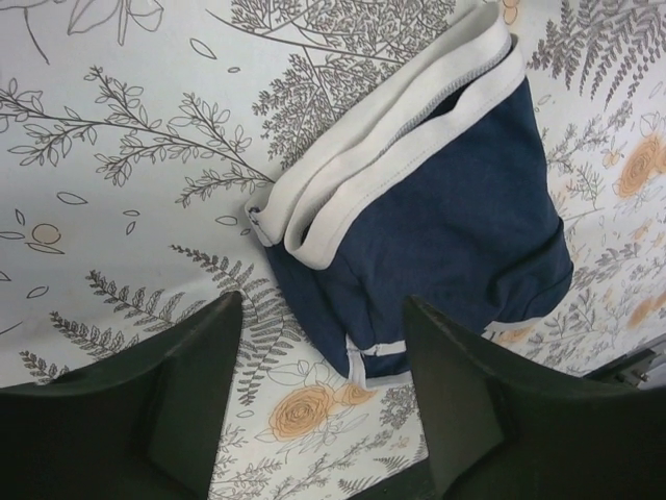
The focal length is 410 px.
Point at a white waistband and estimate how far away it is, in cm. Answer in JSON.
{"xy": [475, 41], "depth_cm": 16.5}
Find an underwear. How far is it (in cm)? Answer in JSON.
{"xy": [419, 197], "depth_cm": 18.5}
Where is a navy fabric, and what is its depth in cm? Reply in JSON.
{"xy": [465, 236], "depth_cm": 20.8}
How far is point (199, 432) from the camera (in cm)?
10.3
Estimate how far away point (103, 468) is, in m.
0.062
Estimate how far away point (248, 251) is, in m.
0.167
